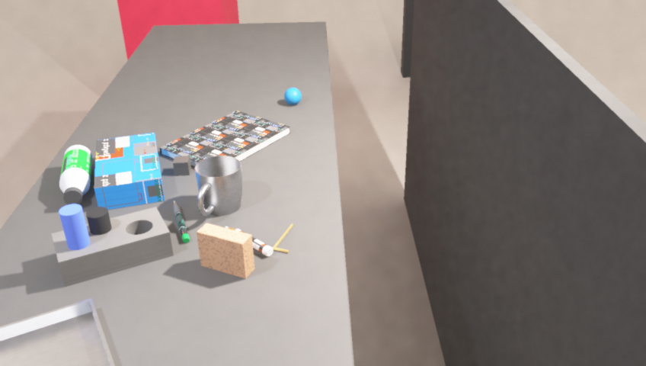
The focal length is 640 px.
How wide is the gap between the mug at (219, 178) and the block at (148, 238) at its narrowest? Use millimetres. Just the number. 59
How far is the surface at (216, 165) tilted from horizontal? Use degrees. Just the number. 88
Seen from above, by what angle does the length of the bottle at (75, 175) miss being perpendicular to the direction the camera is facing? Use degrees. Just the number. 75
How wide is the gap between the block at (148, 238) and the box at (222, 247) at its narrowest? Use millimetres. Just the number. 54
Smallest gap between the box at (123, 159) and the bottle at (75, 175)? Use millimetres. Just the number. 11
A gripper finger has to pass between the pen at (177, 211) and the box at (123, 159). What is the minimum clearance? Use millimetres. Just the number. 21
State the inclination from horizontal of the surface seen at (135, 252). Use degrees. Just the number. 90
